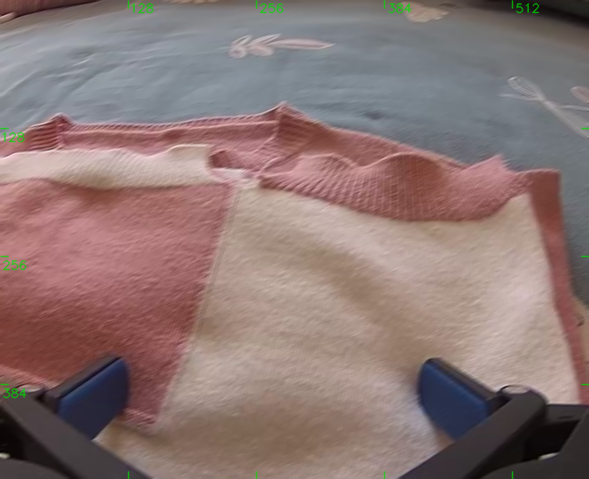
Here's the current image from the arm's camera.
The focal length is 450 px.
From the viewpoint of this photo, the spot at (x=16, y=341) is 0.149m away.
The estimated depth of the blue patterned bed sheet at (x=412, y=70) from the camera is 0.389m.
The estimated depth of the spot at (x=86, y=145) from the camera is 0.295m.
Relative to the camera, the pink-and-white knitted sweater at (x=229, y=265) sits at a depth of 0.173m.
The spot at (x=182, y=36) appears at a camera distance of 0.517m.
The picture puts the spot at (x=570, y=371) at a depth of 0.124m.
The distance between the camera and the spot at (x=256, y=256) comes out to 0.177m.
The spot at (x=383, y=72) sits 0.387m from the camera.
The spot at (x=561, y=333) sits 0.137m from the camera.
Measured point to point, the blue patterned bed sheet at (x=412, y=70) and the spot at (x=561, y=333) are 0.314m apart.
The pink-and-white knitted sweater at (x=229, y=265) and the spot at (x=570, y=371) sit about 0.130m from each other.
